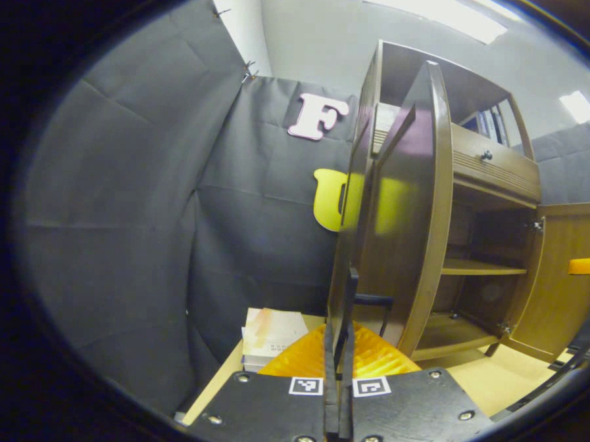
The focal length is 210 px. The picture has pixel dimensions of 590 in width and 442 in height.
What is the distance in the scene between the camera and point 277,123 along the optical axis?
37.95 inches

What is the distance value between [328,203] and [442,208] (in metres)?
0.82

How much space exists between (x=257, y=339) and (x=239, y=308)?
17.91 inches

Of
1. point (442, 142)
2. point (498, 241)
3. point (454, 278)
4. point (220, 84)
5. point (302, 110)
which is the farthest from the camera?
point (302, 110)

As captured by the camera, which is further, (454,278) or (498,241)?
(454,278)

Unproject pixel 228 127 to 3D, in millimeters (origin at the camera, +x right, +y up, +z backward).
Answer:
(-359, 527, -929)

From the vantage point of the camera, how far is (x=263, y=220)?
90.8 centimetres

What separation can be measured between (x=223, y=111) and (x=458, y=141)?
101.9cm

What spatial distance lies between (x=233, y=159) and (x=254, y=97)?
449mm

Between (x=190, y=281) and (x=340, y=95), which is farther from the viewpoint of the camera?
(x=340, y=95)

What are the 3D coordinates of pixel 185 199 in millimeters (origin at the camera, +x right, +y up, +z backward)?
(-453, 94, -774)

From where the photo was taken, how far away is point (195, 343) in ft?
2.54

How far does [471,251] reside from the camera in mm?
655

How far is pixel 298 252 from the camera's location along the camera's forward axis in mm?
906

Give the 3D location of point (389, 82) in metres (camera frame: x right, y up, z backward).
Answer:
(0.361, 0.684, -0.644)

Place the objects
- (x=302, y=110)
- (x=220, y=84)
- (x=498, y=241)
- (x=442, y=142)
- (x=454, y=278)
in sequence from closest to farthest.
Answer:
(x=442, y=142) → (x=498, y=241) → (x=454, y=278) → (x=220, y=84) → (x=302, y=110)

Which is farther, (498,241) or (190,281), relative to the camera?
(190,281)

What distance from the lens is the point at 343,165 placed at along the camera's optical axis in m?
0.96

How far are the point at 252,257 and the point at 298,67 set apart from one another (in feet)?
7.82

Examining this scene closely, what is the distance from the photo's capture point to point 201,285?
2.836 ft

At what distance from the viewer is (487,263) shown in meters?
0.52

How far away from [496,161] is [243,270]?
102.5cm

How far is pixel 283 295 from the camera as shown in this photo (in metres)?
0.90
